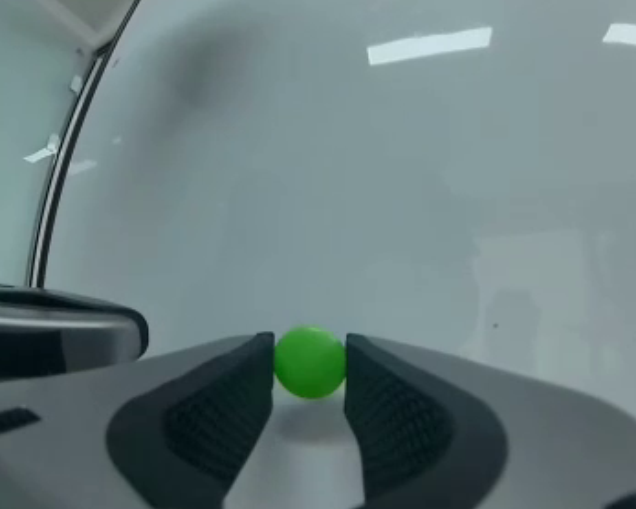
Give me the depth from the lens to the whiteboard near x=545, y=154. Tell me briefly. Maybe 0.121m.
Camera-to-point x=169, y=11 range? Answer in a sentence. I'd say 0.257m.
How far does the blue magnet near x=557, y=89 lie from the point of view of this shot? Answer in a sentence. I don't see any blue magnet in this image.
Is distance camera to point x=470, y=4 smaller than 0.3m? Yes.
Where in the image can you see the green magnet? x=310, y=361
